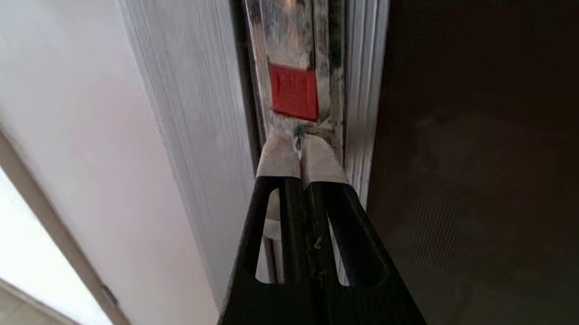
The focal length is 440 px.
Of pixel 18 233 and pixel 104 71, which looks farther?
pixel 18 233

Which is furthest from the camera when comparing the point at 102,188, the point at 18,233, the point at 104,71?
the point at 18,233

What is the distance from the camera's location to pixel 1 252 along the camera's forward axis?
1169mm

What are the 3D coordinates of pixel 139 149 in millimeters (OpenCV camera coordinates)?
(-197, -17, 562)

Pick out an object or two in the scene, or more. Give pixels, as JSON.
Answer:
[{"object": "red latch", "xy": [293, 91]}]

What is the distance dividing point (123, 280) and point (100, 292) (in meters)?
0.175

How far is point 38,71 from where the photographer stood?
537 mm

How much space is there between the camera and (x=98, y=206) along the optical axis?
744 millimetres

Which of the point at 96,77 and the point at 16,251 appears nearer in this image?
the point at 96,77

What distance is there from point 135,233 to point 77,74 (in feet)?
1.089

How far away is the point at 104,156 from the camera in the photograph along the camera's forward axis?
613mm

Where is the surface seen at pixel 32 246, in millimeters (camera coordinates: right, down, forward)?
(-609, 199, 994)

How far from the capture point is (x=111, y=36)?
1.436 feet

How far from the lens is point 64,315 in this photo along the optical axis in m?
1.377

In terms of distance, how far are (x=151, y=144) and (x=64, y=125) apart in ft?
0.531

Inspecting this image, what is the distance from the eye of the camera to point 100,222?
79.2 cm

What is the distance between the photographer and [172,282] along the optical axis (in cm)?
83.7

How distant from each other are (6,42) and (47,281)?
0.866m
